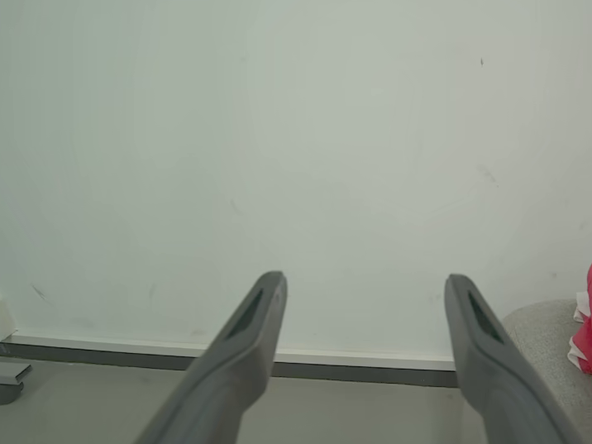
- Can you tell how far the seat near x=545, y=326 is from the camera?
- About 14.6 inches
- Can you tell how far the point at x=575, y=398 is from the camera?
- About 10.9 inches
- Can you tell how far the point at x=574, y=55 is from the camera?
- About 20.1 inches
- Can you tell how far the point at x=414, y=337 is from the camera?
- About 28.4 inches
- Can you tell how far the point at x=484, y=131 is from the camera?
- About 22.6 inches
- Can you tell how far the point at x=498, y=85 is from the camera?
- About 21.7 inches
- Looking at this photo, is the point at x=133, y=191 or the point at x=258, y=50 farther from where the picture was taken?
- The point at x=133, y=191
